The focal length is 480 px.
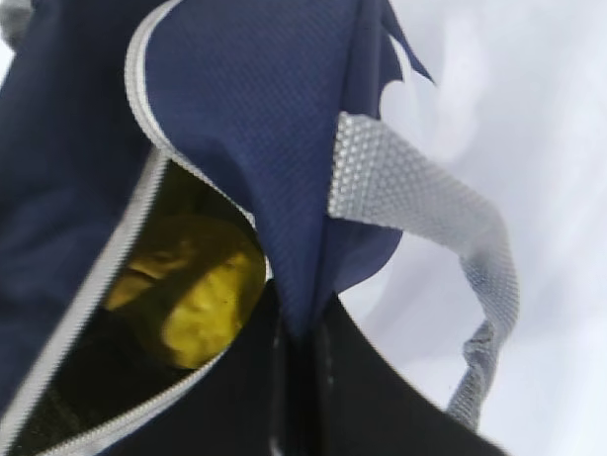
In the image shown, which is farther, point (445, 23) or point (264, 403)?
point (445, 23)

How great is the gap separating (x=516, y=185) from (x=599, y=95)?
3.45 inches

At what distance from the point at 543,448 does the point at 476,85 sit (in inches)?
10.09

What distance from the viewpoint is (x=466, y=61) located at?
1.140 ft

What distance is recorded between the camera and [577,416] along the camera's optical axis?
13.47 inches

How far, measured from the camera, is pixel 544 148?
346mm

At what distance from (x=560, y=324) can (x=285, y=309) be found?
0.309 meters

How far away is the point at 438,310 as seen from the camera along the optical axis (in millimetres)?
344

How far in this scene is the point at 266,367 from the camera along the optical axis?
80 millimetres

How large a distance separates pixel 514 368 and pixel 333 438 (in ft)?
1.062

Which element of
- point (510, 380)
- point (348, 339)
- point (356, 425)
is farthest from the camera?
point (510, 380)

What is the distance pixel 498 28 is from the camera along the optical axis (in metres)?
0.348

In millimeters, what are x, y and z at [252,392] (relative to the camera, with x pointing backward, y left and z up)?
(-73, 7, -24)

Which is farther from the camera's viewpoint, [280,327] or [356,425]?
[280,327]

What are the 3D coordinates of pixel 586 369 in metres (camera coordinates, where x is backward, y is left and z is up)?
(-0.343, -0.195, -0.097)

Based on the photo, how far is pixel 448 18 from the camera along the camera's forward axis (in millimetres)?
348

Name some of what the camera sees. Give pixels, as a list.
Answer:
- grey strap handle (427, 216)

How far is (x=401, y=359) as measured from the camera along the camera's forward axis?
0.344 m
